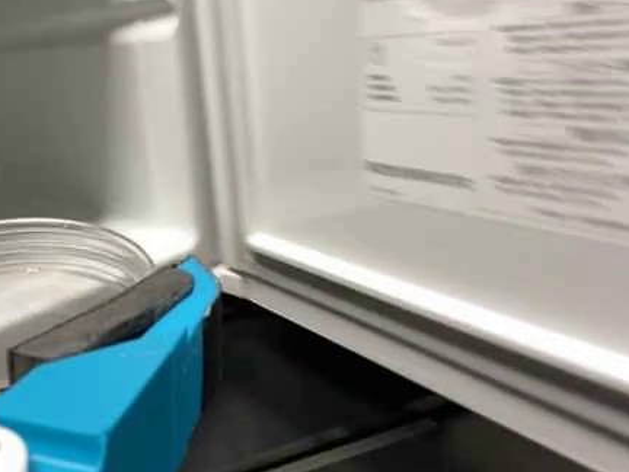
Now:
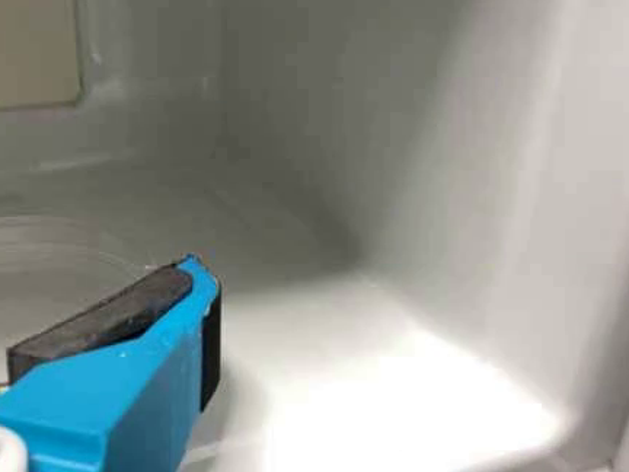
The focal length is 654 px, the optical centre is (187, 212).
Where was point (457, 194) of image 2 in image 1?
[130, 153]
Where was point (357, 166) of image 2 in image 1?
[86, 160]
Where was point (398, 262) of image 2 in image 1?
[118, 202]
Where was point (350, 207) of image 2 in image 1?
[89, 185]
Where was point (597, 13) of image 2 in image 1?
[149, 57]
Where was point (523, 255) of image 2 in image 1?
[159, 168]
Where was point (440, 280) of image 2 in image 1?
[136, 200]
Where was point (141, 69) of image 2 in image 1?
out of view
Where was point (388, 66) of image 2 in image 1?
[85, 101]
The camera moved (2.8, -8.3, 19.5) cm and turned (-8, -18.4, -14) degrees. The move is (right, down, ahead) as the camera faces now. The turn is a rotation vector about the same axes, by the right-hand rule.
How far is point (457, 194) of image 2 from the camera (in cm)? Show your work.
In image 1: (130, 153)
Lens distortion: small
Corrected for the turn = (130, 153) rotated by (8, 18.4, 14) degrees = (371, 70)
Disparity in y = 70 - 194 = -124 px
Pixels from centre = 70 - 212 = -142 px
Depth = (focal length * move down - pixels from centre * move ahead) / disparity = (654 * (-8.3) - (-142) * 19.5) / (-124) = (-5428.2 - (-2769)) / (-124) = -2659.2 / (-124) = 21.4 cm
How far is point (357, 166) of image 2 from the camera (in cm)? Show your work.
In image 1: (86, 160)
Lens distortion: small
Corrected for the turn = (86, 160) rotated by (8, 18.4, 14) degrees = (324, 68)
Disparity in y = 68 - 166 = -98 px
Pixels from centre = 68 - 212 = -144 px
Depth = (focal length * move down - pixels from centre * move ahead) / disparity = (654 * (-8.3) - (-144) * 19.5) / (-98) = (-5428.2 - (-2808)) / (-98) = -2620.2 / (-98) = 26.7 cm
